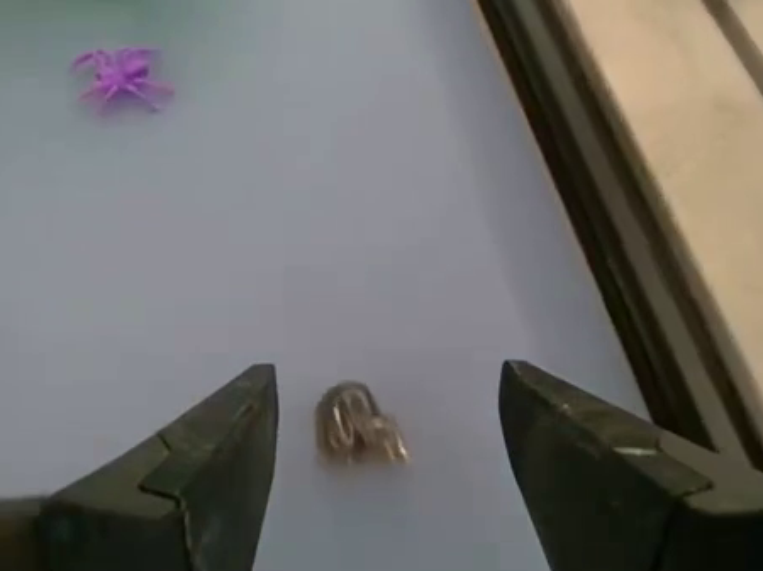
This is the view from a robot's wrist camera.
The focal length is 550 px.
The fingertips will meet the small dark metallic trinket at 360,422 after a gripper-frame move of 0.3 cm to the left, 3.0 cm down and 3.7 cm forward.
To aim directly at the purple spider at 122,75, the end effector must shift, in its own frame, up.
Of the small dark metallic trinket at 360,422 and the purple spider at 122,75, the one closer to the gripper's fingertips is the small dark metallic trinket.
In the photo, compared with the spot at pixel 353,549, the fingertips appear higher.
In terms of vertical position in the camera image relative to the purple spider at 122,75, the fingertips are further down.
